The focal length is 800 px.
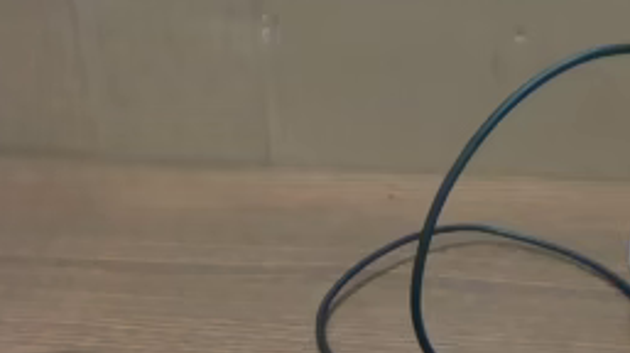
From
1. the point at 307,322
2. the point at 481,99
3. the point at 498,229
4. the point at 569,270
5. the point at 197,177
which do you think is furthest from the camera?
the point at 197,177

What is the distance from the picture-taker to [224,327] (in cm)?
44.6

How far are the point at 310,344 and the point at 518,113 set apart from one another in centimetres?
26.4

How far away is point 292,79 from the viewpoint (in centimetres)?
62.2

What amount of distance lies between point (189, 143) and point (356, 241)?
19.8 cm

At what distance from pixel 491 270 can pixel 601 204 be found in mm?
126

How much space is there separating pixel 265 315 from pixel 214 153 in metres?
0.235

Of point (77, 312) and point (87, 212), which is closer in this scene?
point (77, 312)

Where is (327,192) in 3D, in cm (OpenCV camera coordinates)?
(1.1, 1.2, 60.1)

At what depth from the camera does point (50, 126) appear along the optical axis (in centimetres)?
68.7

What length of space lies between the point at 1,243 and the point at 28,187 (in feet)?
0.291

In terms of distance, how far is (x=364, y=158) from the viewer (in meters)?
0.633

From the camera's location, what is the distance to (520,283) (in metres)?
0.466

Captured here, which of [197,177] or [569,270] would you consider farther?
[197,177]

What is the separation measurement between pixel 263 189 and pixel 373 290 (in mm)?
171

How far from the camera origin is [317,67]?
2.013 feet

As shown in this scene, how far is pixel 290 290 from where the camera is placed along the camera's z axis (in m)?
0.476

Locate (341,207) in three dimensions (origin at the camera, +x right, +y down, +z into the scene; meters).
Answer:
(0.021, 0.022, 0.578)

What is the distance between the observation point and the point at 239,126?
0.647m

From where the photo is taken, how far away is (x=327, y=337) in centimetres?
43.1

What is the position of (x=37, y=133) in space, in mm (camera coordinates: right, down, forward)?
(-226, -35, 693)

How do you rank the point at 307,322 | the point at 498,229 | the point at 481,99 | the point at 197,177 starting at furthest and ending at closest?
the point at 197,177
the point at 481,99
the point at 498,229
the point at 307,322
